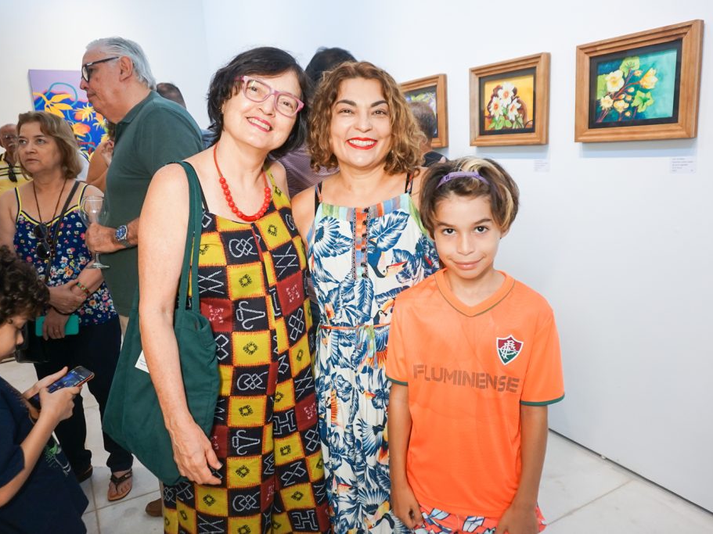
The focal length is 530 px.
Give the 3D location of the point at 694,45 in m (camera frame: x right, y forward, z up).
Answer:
(1.30, 2.07, 0.85)

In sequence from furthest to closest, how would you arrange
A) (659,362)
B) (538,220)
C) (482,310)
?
(538,220) → (659,362) → (482,310)

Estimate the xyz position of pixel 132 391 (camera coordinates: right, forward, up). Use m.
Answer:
(-0.60, 1.41, -0.33)

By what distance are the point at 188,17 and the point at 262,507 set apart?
594 cm

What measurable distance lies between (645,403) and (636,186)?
3.37ft

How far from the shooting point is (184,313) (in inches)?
52.3

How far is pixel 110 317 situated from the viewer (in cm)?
261

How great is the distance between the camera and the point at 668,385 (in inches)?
95.5

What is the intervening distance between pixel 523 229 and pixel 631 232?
25.0 inches

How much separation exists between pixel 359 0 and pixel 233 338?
3.44 m

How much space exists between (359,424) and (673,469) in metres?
1.81

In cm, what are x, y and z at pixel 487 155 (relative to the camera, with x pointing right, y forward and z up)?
(77, 315, 66)

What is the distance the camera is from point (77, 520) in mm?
1716

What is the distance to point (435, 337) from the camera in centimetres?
136

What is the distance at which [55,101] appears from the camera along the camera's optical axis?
5323 millimetres

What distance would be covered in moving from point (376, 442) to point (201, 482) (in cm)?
49

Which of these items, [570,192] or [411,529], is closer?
[411,529]

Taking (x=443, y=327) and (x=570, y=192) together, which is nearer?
(x=443, y=327)

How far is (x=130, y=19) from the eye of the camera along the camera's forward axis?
565 cm

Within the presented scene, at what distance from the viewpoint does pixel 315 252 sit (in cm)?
156

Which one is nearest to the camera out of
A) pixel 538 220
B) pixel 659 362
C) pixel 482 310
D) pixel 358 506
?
pixel 482 310

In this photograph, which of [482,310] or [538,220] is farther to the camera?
[538,220]

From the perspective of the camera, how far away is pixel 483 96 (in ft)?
9.97
